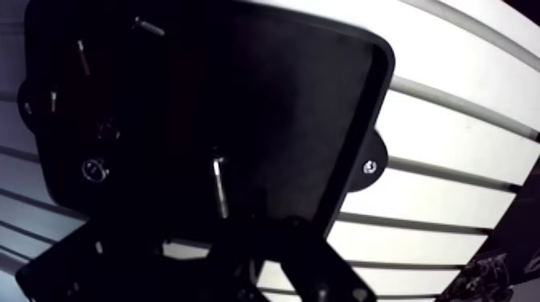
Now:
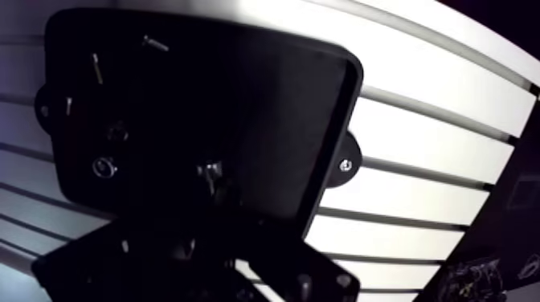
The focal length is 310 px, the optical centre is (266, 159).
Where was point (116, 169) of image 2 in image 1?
[107, 171]
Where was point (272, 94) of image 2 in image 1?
[288, 84]
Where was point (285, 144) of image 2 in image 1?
[302, 143]
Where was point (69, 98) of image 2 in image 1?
[53, 92]
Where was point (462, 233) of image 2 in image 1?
[485, 236]
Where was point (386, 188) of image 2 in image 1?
[411, 190]
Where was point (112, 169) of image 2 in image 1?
[103, 171]
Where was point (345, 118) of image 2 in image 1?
[373, 113]
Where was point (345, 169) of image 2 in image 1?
[369, 171]
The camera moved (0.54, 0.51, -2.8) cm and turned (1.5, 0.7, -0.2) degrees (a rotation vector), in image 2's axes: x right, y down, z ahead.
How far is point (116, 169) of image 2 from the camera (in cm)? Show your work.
Match in image 1: (107, 171)
Lens distortion: too large to triangulate
Depth ≈ 20.4 cm
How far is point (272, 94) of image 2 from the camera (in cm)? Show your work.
Match in image 1: (288, 84)
Lens distortion: small
Without the rotation = (288, 84) rotated by (-1.5, -0.7, 0.2) degrees = (284, 93)
Disparity in x = 284 − 272 = 12 px
Pixels from centre = 284 − 266 = 18 px
Depth = (focal length × move right − pixels from centre × move ahead) / disparity = (310 × 0.54 − 18 × (-2.8)) / 12 = (167.4 − (-50.4)) / 12 = 217.8 / 12 = 18.2 cm
